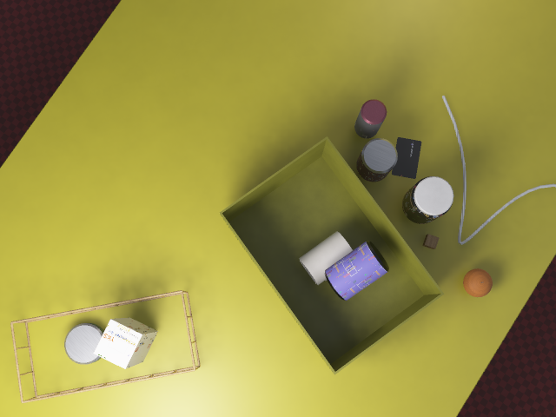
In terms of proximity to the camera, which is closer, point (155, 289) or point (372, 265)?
point (372, 265)

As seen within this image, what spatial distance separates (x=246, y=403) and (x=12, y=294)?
551 mm

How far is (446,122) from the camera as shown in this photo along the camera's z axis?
5.381 feet

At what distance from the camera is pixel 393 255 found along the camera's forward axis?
1.598 meters

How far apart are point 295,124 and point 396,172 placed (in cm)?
24.5

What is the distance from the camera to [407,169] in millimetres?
1625

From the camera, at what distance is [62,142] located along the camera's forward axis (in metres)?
1.635

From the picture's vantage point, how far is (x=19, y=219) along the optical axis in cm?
161.2

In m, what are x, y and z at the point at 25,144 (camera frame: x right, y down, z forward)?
(-0.556, -0.141, 1.634)

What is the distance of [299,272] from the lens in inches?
62.74

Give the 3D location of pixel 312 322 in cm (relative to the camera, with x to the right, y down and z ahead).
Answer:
(7.3, 24.3, 157.9)

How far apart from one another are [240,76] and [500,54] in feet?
1.919

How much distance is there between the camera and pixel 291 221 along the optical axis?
5.277 ft

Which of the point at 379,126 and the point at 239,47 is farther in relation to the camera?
the point at 239,47

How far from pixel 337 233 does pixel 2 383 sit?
0.774 m

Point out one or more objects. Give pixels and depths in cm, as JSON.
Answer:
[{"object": "can", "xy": [370, 118], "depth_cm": 150.4}]

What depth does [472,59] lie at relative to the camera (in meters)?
1.659
